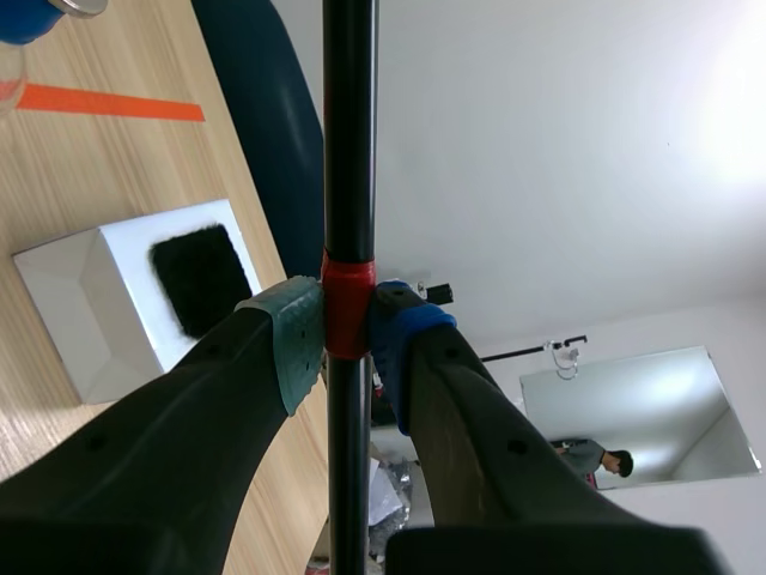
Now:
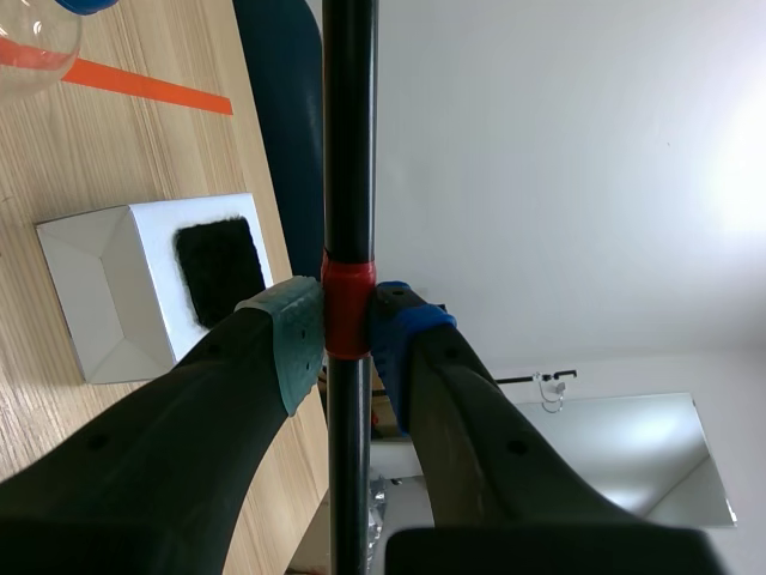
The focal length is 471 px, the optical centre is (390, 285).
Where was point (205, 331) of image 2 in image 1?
[193, 340]
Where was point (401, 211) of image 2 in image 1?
[395, 195]
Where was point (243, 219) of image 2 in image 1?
[221, 226]
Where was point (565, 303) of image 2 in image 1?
[569, 270]
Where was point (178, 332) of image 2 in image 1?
[164, 346]
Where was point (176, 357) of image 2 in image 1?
[165, 369]
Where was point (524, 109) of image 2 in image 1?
[507, 79]
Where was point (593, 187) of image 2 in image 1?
[585, 150]
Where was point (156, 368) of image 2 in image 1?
[147, 383]
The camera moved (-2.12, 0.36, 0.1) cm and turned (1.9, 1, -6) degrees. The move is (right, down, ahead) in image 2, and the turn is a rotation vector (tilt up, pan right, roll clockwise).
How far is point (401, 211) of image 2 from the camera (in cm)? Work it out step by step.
Match in image 1: (395, 195)
Lens distortion: small
Corrected for the turn = (395, 195) rotated by (-1.9, -1, 6) degrees = (395, 212)
Shift in x = 395 - 401 = -6 px, too small to triangulate
Depth by eye ≈ 174.5 cm
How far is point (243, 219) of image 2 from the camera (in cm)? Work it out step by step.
Match in image 1: (221, 226)
Lens distortion: small
Corrected for the turn = (221, 226) rotated by (-1.9, -1, 6) degrees = (219, 224)
Shift in x = 219 - 243 = -24 px
Pixels from centre = 219 - 390 = -171 px
Depth = (focal length · move right - pixels from centre · move ahead) / shift = (471 · (-2.12) - (-171) · 0.1) / (-24) = (-998.52 - (-17.1)) / (-24) = -981.42 / (-24) = 40.9 cm
